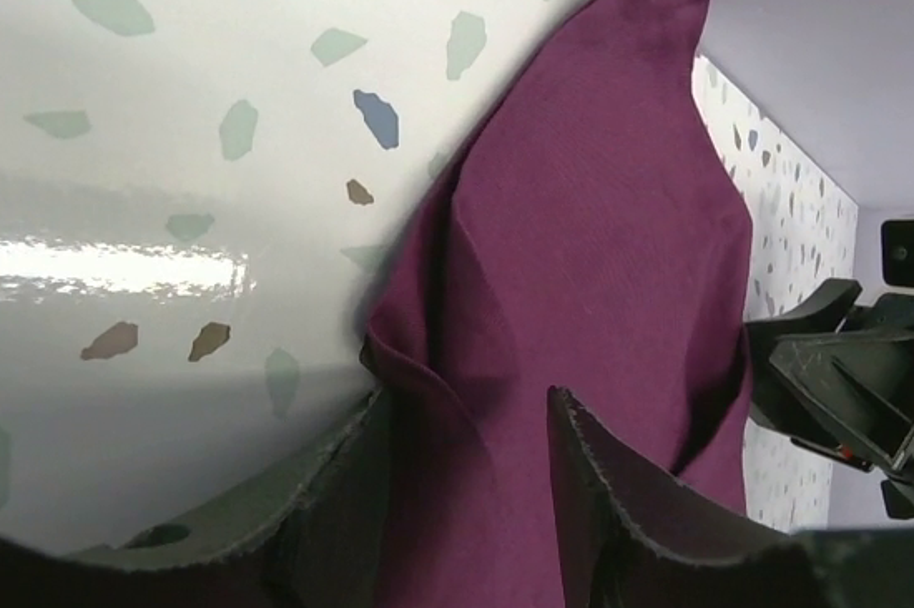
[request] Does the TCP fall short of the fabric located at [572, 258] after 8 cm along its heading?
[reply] No.
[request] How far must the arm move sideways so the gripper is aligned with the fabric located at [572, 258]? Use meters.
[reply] Right: 0.029 m.
